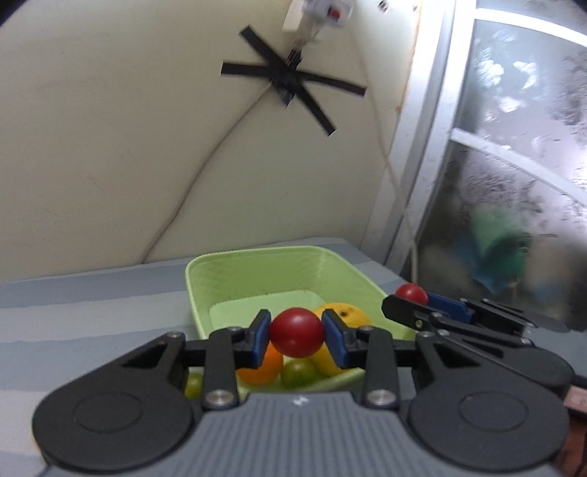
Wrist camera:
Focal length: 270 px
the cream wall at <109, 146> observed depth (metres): 0.237
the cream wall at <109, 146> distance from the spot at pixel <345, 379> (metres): 0.326
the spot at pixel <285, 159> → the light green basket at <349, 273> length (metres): 0.193
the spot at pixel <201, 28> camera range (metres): 0.219
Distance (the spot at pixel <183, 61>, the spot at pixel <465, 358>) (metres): 0.353
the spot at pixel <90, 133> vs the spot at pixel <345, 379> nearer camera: spot at pixel <345, 379>
